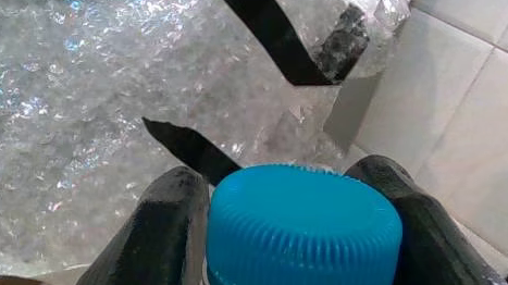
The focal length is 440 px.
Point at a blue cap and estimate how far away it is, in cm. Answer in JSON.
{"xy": [305, 239], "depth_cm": 6.3}
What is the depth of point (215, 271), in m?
0.071
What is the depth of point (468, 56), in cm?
56.9
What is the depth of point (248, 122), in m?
0.190
